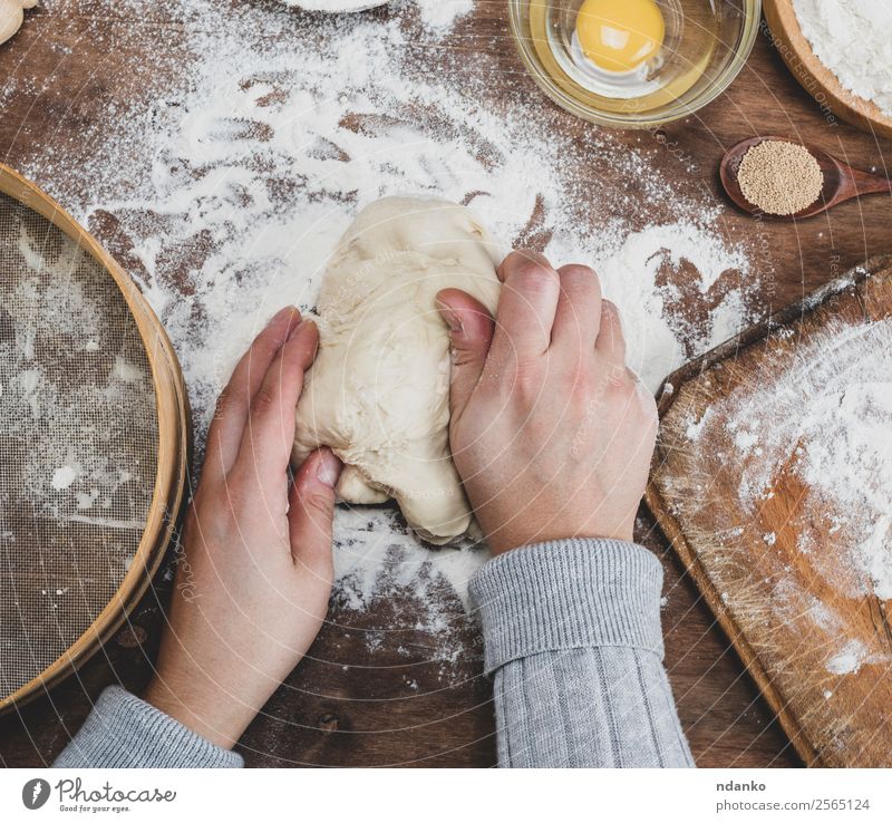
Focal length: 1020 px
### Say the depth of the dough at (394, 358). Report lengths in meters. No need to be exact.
about 0.43 m

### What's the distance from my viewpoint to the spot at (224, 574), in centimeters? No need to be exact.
about 44 cm

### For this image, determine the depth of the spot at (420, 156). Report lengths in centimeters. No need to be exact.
about 48 cm

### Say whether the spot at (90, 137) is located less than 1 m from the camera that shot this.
yes

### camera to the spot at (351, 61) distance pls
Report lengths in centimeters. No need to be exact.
about 49 cm

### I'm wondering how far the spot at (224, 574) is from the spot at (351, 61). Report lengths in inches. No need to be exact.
about 10 in

